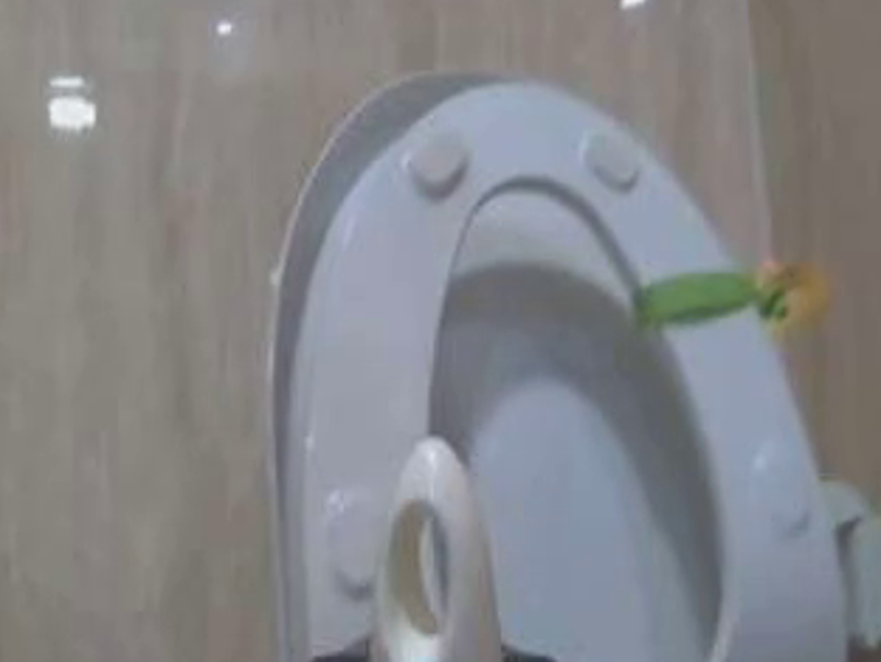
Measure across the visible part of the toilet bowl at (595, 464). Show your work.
Physical size ≈ 36.7 cm
Edges: (274, 464), (812, 464)
Size in pixels = 812 - 274 = 538 px
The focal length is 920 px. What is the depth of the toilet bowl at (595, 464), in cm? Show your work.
Depth = focal length * physical size / size in pixels = 920 * 36.7 / 538 = 62.8 cm
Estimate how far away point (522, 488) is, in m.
0.681
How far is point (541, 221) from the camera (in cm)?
67.7
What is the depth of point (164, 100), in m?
0.878
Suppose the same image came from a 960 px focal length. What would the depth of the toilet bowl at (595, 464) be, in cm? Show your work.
Depth = focal length * physical size / size in pixels = 960 * 36.7 / 538 = 65.5 cm
